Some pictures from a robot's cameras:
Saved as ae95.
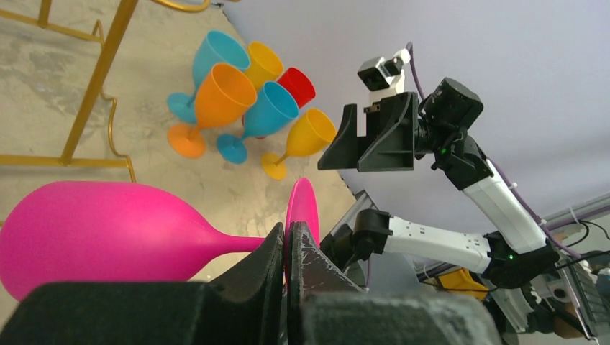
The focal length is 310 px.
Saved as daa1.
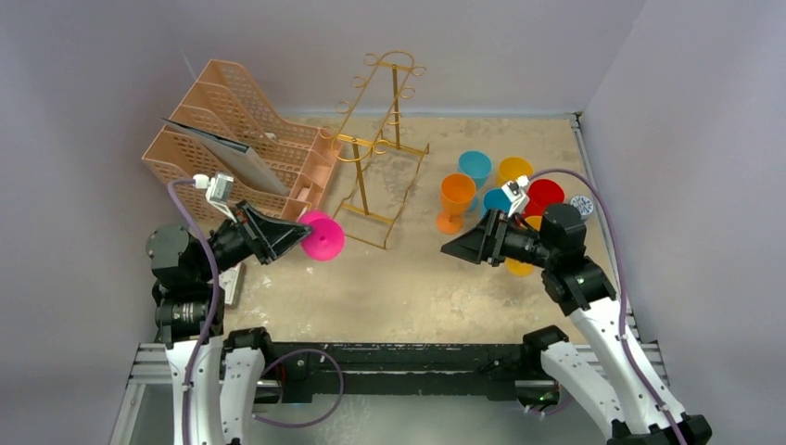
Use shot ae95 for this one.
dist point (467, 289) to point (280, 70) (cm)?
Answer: 82.0 cm
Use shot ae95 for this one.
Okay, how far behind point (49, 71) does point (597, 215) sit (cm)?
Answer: 21.8 cm
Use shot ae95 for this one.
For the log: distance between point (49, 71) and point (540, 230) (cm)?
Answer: 82.9 cm
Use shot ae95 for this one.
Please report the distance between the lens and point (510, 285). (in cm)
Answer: 56.8 cm
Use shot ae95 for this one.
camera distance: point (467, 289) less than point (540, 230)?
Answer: no
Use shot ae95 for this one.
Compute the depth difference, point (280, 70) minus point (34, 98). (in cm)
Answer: 20.4 cm
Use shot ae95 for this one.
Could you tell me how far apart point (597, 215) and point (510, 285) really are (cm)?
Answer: 31.1 cm
